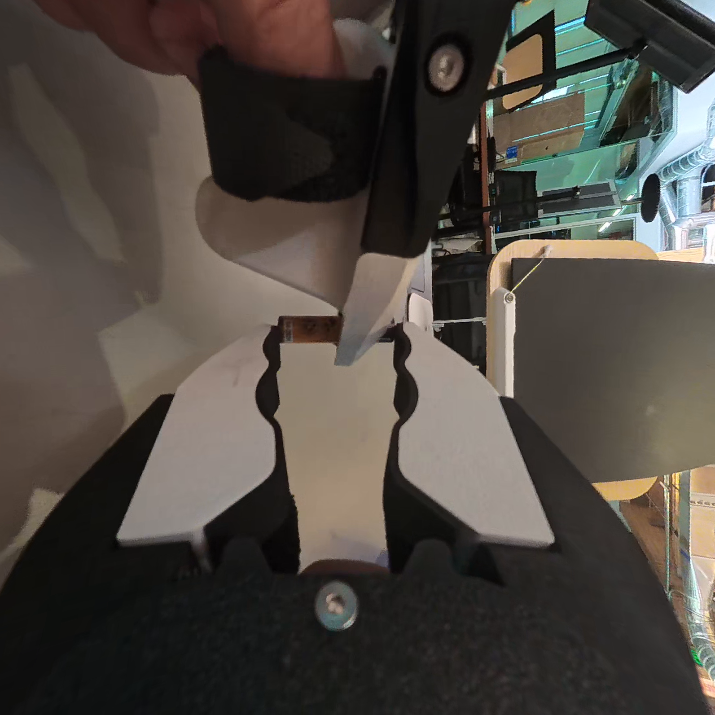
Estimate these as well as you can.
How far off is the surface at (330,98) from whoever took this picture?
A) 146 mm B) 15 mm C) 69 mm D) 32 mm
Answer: C)
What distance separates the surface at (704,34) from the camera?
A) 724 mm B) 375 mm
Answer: A)
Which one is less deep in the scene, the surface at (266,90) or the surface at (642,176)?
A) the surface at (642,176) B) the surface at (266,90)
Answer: B)
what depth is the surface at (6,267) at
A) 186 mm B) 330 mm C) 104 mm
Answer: C)
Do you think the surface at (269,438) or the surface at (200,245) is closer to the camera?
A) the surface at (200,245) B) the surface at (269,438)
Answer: B)
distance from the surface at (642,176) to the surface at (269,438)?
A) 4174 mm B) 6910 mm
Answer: B)
